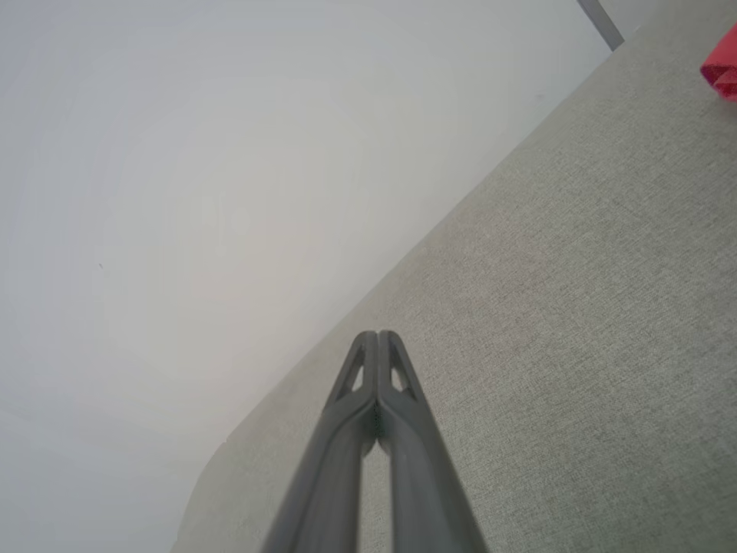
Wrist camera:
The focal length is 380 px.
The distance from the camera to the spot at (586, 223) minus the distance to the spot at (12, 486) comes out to -64 cm.
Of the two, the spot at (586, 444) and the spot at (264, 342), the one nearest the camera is the spot at (586, 444).
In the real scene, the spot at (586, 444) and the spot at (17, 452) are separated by 120 cm, point to point.
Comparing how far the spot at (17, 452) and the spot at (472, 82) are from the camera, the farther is the spot at (17, 452).
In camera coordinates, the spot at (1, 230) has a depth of 63 cm.
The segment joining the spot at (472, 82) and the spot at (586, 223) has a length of 37 cm.
